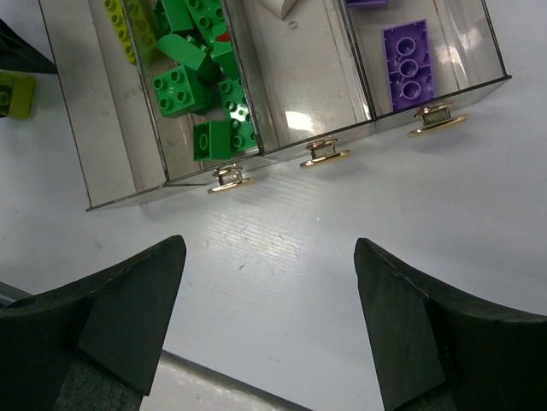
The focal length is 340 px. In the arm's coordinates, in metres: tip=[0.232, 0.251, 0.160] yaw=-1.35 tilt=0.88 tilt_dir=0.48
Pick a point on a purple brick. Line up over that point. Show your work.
Purple brick: at (405, 42)
Where the gripper would land: (326, 219)
Gap right in the image ≈ 0.062 m
Gap up in the image ≈ 0.135 m
Image right, in the arm's axes = (cos(yaw), sin(yaw)) = (cos(-1.35), sin(-1.35)) = (0.219, -0.976)
Image up, in the arm's axes = (-sin(yaw), cos(yaw)) = (0.976, 0.219)
Move = gap right × image right + gap up × image up = 0.062 × (0.219, -0.976) + 0.135 × (0.976, 0.219) = (0.145, -0.031) m
Goal = tip + move = (0.232, 0.251) + (0.145, -0.031) = (0.377, 0.220) m
Length of the move = √(0.145² + (-0.031)²) = 0.148 m
Lined up to begin with (within 0.02 m)? 0.148 ≥ 0.02, so no
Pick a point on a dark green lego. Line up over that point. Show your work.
Dark green lego: at (211, 134)
Where the gripper would land: (326, 219)
Gap right in the image ≈ -0.088 m
Gap up in the image ≈ 0.070 m
Image right, in the arm's axes = (cos(yaw), sin(yaw)) = (cos(-1.35), sin(-1.35)) = (0.219, -0.976)
Image up, in the arm's axes = (-sin(yaw), cos(yaw)) = (0.976, 0.219)
Move = gap right × image right + gap up × image up = -0.088 × (0.219, -0.976) + 0.070 × (0.976, 0.219) = (0.049, 0.101) m
Goal = tip + move = (0.232, 0.251) + (0.049, 0.101) = (0.281, 0.352) m
Length of the move = √(0.049² + 0.101²) = 0.112 m
Lined up to begin with (within 0.02 m)? 0.112 ≥ 0.02, so no
